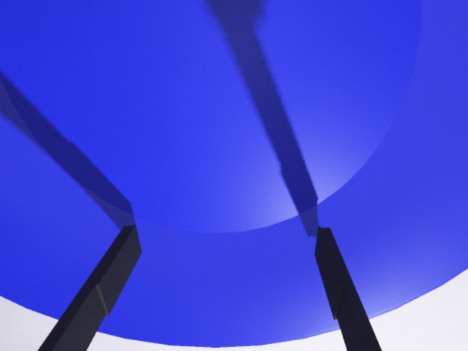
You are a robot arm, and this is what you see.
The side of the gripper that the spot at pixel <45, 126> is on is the left.
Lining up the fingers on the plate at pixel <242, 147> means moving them 0.007 metres right and 0.039 metres up.
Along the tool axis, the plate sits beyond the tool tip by 0.007 metres.
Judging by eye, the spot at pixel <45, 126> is 0.096 metres from the camera.
